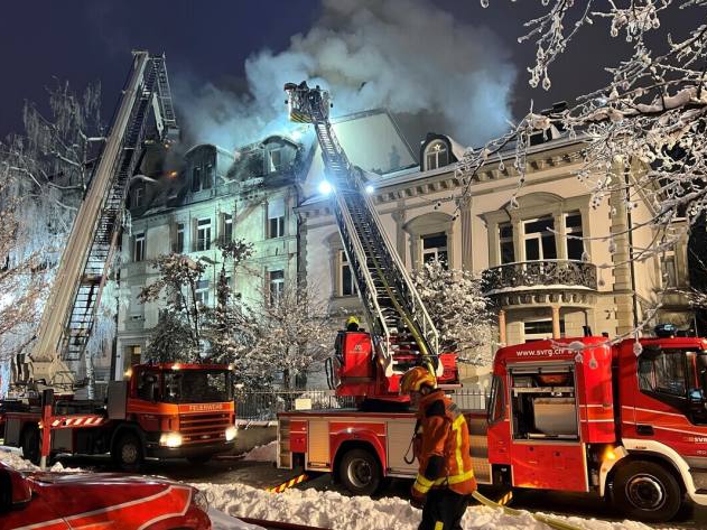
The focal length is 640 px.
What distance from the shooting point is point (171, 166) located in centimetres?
3396

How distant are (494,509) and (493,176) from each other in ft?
52.8

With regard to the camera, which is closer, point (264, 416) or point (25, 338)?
point (264, 416)

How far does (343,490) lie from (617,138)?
282 inches

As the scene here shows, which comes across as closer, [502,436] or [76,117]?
[502,436]

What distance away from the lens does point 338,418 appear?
10.2 m

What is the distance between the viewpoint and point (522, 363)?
8736 millimetres

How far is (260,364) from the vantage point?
20.9 meters

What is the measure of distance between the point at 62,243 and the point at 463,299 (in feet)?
57.2

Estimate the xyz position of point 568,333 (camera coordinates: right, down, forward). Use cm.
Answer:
(678, 216, 2021)

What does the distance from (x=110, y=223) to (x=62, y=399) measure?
5956mm

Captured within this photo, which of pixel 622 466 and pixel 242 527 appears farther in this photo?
pixel 622 466

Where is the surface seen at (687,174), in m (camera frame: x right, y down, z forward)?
(2.50, -0.68, 4.82)

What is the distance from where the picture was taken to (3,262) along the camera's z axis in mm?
16334

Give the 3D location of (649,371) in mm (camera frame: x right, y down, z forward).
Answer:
(3760, 1353, 8164)

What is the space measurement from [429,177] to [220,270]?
11.1 meters

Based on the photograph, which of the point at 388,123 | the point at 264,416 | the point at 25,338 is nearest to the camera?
the point at 264,416

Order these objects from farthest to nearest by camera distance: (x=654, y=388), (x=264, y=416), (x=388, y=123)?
(x=388, y=123) → (x=264, y=416) → (x=654, y=388)

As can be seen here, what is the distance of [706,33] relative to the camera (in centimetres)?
417

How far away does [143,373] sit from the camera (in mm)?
13466

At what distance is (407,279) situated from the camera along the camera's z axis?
47.7 ft

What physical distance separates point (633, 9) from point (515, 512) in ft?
17.0

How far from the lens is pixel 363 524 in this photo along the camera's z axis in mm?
6730
